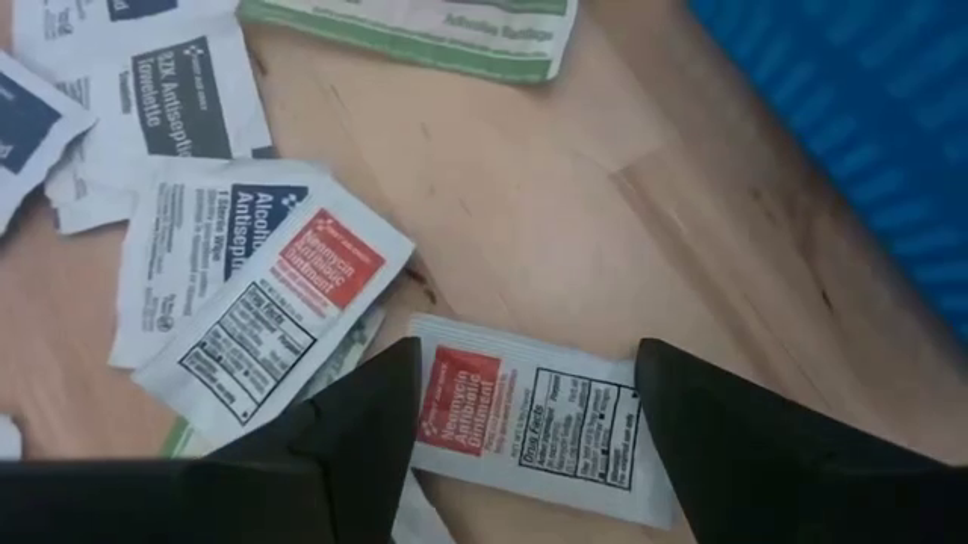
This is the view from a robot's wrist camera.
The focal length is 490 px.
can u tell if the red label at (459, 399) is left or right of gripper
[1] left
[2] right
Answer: [1] left
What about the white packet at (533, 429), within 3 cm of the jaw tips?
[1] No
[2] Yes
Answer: [2] Yes
